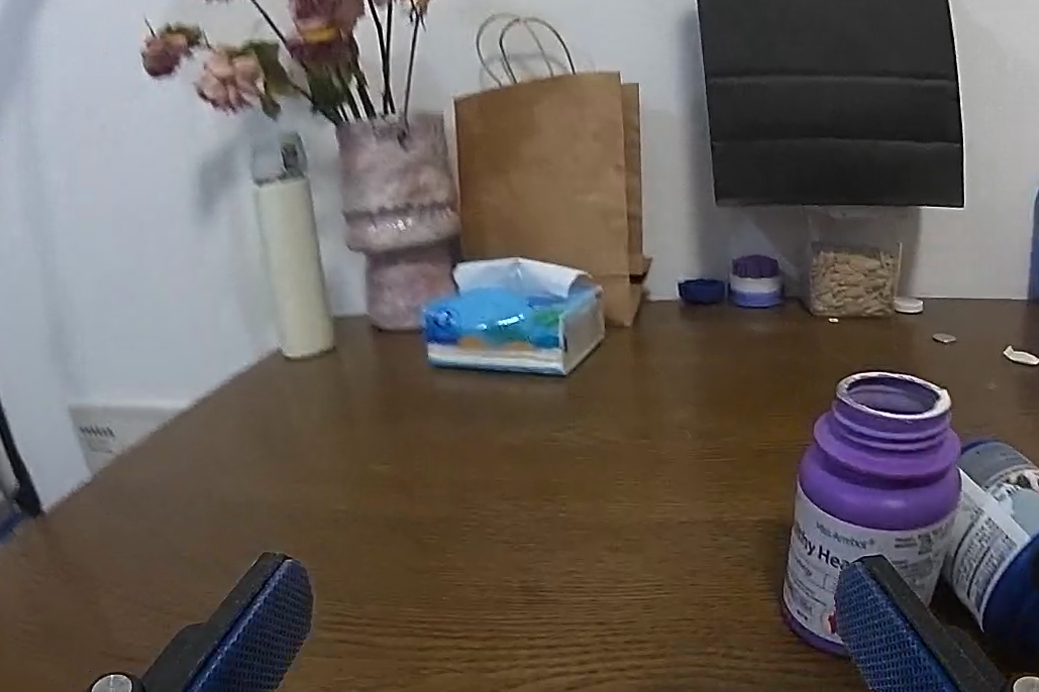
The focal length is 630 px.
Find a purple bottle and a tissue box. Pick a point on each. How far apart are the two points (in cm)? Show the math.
Purple bottle: pixel (880, 484), depth ≈ 18.6 cm
Tissue box: pixel (516, 316), depth ≈ 50.6 cm
Gap in the image plane ≈ 17.0 cm
Depth gap = 50.6 - 18.6 = 32.0 cm
Straight-line distance = √(gap in the image plane² + depth gap²) = √(17.0² + 32.0²) = 36.2 cm
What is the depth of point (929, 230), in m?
0.646
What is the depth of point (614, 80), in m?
0.580
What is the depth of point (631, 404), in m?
0.452
